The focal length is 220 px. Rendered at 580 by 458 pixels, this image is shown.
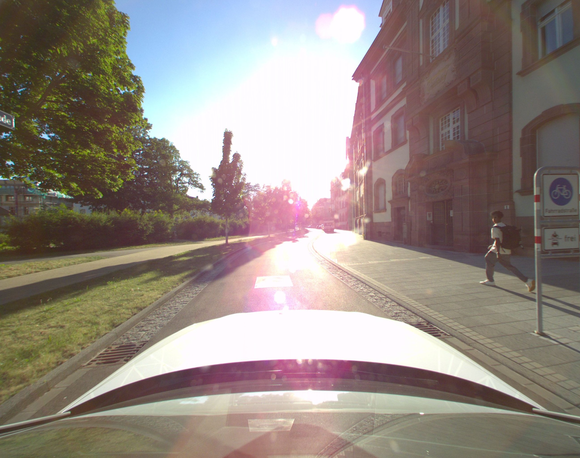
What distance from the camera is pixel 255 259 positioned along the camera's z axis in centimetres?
998

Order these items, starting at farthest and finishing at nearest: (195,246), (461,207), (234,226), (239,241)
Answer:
(234,226)
(239,241)
(195,246)
(461,207)

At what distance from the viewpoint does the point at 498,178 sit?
8.76m

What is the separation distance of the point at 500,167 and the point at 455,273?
5.80 m

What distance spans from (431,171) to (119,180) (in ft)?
49.5

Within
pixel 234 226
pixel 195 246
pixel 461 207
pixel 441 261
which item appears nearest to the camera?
pixel 441 261

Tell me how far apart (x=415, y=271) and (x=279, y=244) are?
11684mm

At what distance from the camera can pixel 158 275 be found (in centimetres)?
660

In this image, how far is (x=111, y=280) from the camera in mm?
5869

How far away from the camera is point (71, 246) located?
12.9 meters

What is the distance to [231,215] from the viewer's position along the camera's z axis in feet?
56.6

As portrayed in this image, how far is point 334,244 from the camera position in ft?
51.5

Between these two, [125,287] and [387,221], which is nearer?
[125,287]

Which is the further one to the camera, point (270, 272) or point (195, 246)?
point (195, 246)

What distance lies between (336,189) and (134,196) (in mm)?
57959

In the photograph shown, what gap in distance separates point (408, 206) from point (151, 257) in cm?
1497

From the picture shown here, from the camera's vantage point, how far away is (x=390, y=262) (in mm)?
8088

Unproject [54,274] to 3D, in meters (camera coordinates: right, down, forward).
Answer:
(-7.33, 1.41, 6.65)

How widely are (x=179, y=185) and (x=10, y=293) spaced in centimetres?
5713

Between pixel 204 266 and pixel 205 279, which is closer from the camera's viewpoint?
pixel 205 279

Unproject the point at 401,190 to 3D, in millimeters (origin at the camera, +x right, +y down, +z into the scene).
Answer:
(7556, -2600, 15244)

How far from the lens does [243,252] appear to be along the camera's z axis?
13178 millimetres

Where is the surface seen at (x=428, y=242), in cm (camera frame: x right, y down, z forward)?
(741, 79, 1199)
